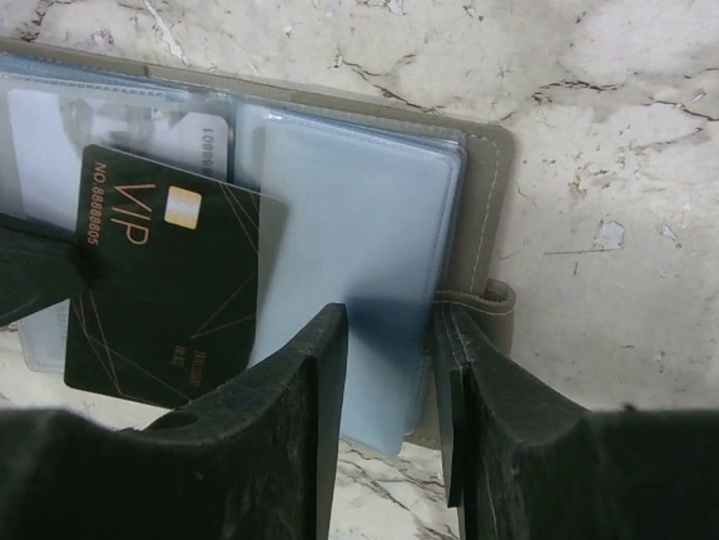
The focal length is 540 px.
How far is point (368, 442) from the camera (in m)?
0.17
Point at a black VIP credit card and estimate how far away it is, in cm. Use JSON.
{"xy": [159, 343], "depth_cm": 16.4}
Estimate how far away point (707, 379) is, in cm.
14.5
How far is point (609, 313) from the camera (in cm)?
14.5
